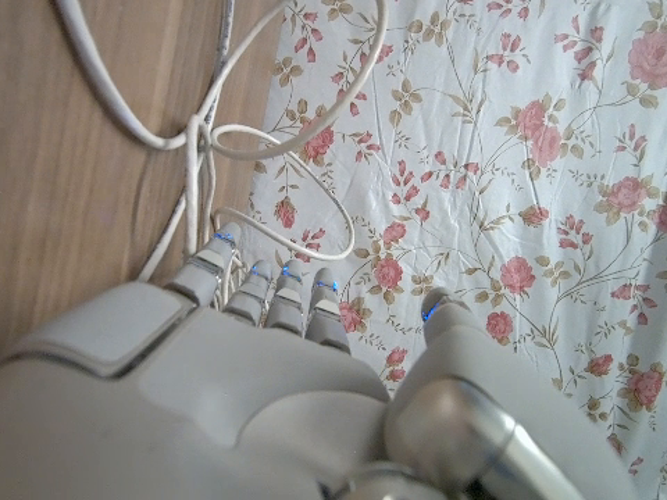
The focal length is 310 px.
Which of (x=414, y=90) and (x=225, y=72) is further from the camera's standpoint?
(x=414, y=90)

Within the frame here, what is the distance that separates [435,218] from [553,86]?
27.3 cm

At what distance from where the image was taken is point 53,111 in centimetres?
8.6

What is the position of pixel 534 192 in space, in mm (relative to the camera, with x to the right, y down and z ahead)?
(337, -90, 572)

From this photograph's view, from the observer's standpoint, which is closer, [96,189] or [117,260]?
[96,189]

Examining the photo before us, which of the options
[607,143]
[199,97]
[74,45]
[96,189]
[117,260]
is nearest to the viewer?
[74,45]

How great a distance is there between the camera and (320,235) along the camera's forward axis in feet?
1.725

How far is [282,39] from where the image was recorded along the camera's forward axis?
1.616 feet

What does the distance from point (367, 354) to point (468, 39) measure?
20.10 inches

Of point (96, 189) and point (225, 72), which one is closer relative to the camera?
point (96, 189)

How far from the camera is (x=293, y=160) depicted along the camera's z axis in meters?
0.509

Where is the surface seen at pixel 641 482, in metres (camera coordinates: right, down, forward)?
(0.585, 0.415, 0.651)

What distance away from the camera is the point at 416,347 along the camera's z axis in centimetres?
56.6

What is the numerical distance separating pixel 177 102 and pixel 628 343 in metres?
0.802

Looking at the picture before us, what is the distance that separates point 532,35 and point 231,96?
531 mm

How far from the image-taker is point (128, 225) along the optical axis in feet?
0.458

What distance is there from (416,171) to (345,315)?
0.256 meters

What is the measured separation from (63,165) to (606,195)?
2.417 feet

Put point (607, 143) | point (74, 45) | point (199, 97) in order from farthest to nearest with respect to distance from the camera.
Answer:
1. point (607, 143)
2. point (199, 97)
3. point (74, 45)

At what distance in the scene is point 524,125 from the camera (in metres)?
0.561

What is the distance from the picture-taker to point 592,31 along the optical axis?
1.842 feet

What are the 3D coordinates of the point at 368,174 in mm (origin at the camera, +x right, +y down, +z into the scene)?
(56, -116, 530)

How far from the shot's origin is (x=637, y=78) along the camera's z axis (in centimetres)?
57.2
